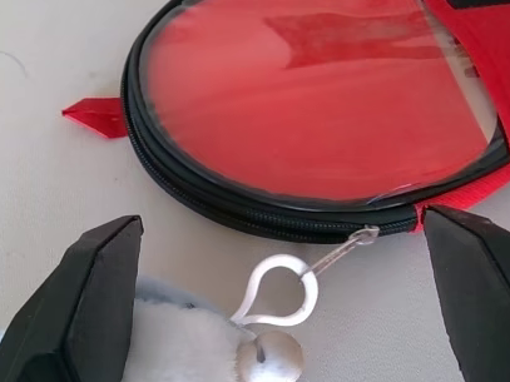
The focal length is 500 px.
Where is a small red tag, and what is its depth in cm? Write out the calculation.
Location: (99, 114)
Opposite edges: (69, 118), (123, 118)
Span in pixels = 123 - 69 = 54 px
Actual span ≈ 2.4 cm
Distance = focal length × actual span / span in pixels = 500 × 2.4 / 54 = 22.2 cm
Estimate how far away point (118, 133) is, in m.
0.225
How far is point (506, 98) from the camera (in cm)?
22.3
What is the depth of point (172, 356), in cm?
11.5
